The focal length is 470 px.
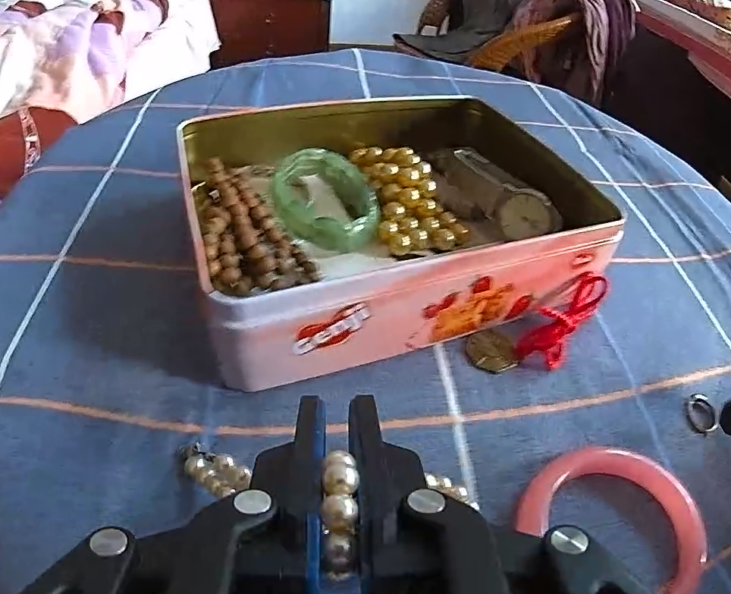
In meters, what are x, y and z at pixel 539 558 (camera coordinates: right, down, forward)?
(0.031, 0.045, 0.068)

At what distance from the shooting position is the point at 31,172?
0.812 feet

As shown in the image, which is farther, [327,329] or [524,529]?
[327,329]

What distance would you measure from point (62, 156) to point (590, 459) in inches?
13.77

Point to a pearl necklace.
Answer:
[338, 498]

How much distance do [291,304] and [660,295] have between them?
0.216 m

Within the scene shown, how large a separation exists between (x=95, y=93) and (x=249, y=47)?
4.780 feet

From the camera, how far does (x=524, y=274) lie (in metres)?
0.186

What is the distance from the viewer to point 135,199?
243mm

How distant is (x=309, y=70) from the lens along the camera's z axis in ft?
1.277

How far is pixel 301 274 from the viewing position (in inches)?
8.17

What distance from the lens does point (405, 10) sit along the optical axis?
212.7cm

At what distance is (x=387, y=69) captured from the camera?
16.57 inches

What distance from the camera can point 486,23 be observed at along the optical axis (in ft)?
4.041

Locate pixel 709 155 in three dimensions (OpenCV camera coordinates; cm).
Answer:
(123.8, -48.9, 127.5)

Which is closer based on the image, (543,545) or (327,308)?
(543,545)

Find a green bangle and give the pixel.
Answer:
(323, 210)

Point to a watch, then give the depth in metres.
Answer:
(524,214), 0.236 metres

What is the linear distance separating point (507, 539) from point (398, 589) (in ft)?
0.070

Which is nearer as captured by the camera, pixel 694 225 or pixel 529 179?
pixel 529 179
